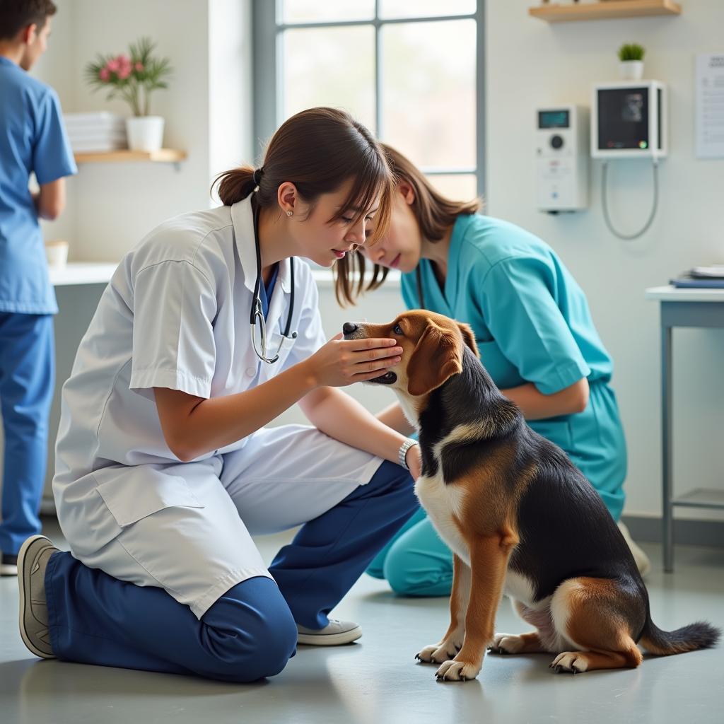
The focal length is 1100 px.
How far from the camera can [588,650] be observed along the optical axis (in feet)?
6.94

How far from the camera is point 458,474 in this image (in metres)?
2.04

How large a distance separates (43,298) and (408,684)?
1.64 metres

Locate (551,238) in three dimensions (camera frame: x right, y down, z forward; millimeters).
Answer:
(631, -412, 3680)

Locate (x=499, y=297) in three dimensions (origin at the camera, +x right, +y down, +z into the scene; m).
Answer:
(0.33, -0.15, 2.61)

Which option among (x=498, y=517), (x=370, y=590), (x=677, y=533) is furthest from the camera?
(x=677, y=533)

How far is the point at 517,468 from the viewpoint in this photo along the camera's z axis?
207 centimetres

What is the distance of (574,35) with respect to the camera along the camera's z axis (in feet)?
11.8

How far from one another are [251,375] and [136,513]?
36 cm

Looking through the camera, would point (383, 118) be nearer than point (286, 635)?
No

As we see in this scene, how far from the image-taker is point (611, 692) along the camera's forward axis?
6.57 ft

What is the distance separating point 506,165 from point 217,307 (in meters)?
1.90

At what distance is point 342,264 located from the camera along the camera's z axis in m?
2.80

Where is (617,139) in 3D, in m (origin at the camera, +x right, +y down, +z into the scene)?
(0.80, -0.70, 3.47)

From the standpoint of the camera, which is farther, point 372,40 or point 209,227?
point 372,40

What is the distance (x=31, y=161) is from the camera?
319 cm

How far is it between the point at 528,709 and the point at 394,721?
24cm

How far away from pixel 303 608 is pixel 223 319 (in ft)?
2.20

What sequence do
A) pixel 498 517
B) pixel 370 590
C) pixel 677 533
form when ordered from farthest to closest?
pixel 677 533 → pixel 370 590 → pixel 498 517

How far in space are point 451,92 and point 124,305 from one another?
2.25 metres

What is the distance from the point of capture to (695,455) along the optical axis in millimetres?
3559

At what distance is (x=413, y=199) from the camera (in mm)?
2717

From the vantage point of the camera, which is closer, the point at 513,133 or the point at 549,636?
the point at 549,636
